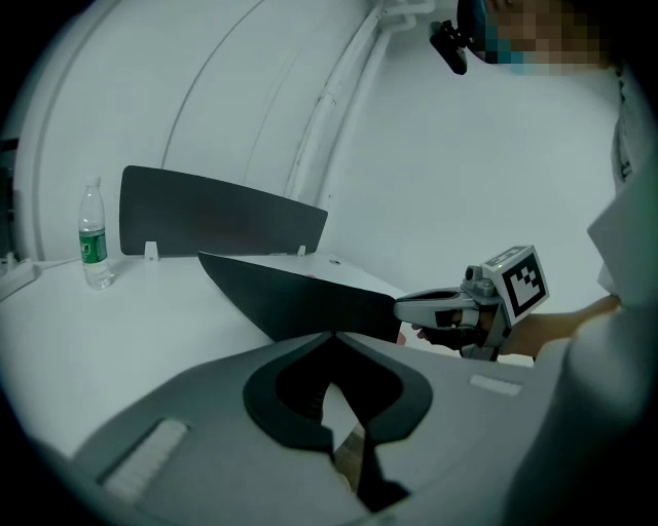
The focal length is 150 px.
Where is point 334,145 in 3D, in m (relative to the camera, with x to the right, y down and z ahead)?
(0.024, -0.645, 0.747)

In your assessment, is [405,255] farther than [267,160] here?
Yes

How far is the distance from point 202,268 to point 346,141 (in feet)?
2.945

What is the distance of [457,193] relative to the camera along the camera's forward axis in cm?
59.4

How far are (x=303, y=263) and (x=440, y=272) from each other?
0.663 meters

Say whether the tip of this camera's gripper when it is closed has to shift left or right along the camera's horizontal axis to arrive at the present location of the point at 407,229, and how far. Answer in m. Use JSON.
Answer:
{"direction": "right", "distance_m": 0.394}

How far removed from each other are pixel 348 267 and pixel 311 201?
422 millimetres

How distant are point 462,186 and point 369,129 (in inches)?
26.18

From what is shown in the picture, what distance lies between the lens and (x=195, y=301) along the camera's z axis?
0.265m

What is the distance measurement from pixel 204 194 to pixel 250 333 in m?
0.402

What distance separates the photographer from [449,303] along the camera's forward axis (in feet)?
0.493

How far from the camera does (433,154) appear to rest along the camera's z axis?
63.0cm

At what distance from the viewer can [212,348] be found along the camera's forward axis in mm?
195

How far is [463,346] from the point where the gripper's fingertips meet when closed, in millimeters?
197

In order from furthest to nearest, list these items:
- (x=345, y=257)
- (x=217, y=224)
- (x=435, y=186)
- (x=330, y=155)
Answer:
(x=345, y=257) > (x=330, y=155) > (x=435, y=186) > (x=217, y=224)

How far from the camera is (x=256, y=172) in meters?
0.550

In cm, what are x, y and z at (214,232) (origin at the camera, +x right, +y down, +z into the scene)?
(-37.2, -9.1, 42.6)

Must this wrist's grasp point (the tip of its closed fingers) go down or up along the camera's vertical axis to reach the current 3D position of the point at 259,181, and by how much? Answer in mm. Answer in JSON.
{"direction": "up", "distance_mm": 390}

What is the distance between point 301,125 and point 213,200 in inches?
21.16

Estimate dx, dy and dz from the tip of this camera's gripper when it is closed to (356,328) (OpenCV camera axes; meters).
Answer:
(0.028, 0.040, 0.094)

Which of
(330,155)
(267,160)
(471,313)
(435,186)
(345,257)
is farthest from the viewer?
(345,257)

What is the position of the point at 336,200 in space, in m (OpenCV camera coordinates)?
(0.041, -0.393, 0.974)

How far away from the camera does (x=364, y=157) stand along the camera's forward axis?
0.852 meters

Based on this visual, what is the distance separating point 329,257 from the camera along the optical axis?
935 mm

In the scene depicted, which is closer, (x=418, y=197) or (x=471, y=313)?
(x=471, y=313)

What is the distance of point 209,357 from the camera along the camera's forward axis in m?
0.180
